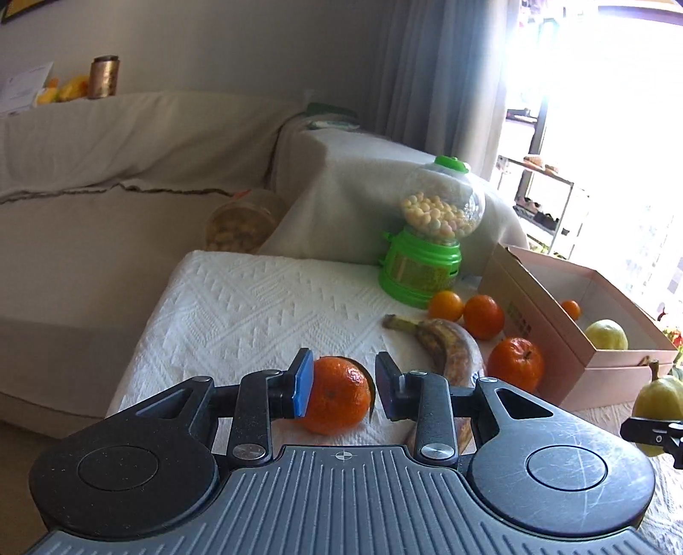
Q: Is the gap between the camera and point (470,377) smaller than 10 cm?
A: no
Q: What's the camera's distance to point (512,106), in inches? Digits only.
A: 88.4
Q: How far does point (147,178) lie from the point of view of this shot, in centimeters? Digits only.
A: 72.8
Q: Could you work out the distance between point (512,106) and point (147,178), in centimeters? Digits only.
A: 285.7
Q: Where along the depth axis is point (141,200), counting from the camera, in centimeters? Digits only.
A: 61.1
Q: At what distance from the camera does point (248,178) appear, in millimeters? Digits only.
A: 806
